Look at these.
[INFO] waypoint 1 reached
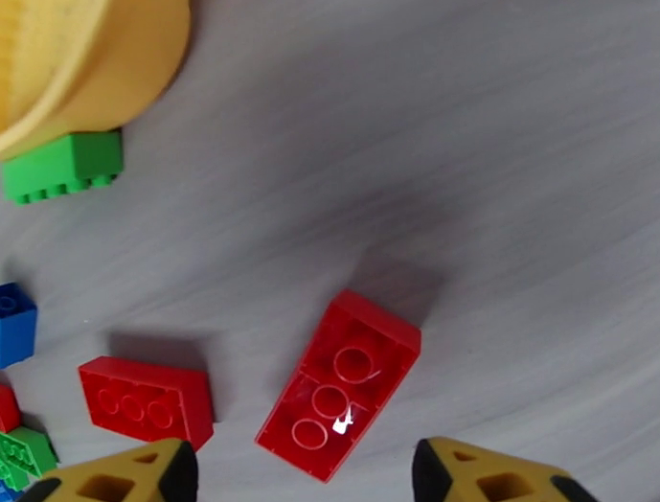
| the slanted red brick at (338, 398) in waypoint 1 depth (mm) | 123 |
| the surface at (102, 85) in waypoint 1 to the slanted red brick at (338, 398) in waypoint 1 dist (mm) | 128 |
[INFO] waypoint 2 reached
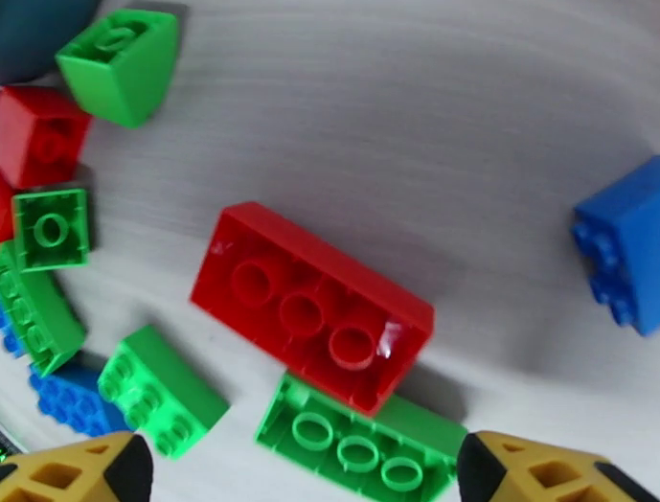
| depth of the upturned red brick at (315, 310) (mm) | 109 |
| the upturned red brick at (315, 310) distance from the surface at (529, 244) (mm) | 64 |
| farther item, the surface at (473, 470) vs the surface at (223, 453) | surface at (223, 453) |
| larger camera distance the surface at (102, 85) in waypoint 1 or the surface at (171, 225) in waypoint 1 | surface at (171, 225) in waypoint 1 |
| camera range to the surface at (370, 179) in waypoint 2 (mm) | 114 |
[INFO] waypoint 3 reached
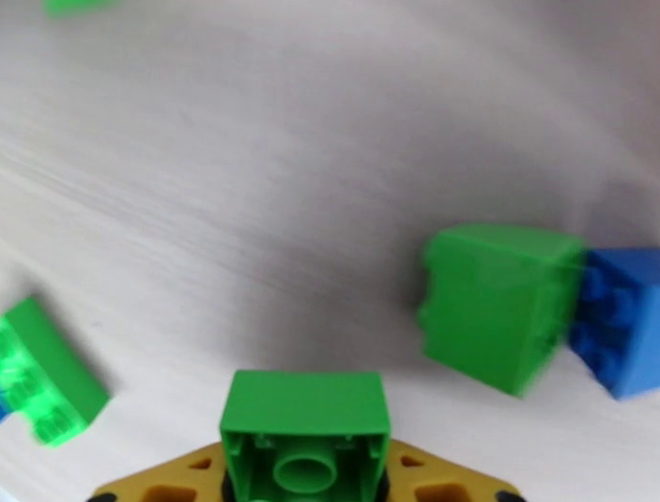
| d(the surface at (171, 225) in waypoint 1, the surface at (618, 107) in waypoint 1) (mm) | 180 |
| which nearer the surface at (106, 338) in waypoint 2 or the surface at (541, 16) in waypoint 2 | surface at (541, 16) in waypoint 2 |
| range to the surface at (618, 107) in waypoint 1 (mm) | 108 |
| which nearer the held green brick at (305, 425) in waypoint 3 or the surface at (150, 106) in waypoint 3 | held green brick at (305, 425) in waypoint 3 |
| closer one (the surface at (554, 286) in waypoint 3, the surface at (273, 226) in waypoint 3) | surface at (554, 286) in waypoint 3 |
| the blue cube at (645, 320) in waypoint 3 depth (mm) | 69 |
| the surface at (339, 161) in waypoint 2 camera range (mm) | 115 |
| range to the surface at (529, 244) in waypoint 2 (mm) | 105 |
